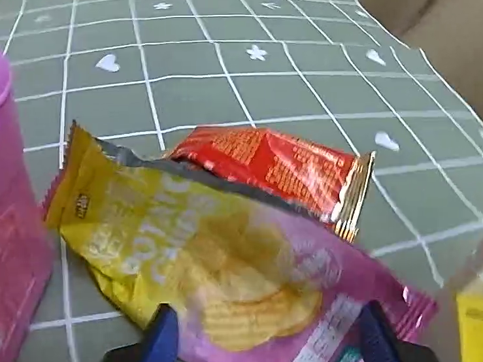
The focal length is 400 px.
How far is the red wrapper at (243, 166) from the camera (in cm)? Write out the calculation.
Actual span ≈ 8.0 cm
Endpoints: (174, 148), (364, 198)
Apparent span = √((364 - 174)² + (198 - 148)²) = 196 px
Distance = focal length · actual span / apparent span = 400 · 8.0 / 196 = 16.3 cm
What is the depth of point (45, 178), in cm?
16.0
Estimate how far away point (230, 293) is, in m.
0.123
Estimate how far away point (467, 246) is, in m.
0.181
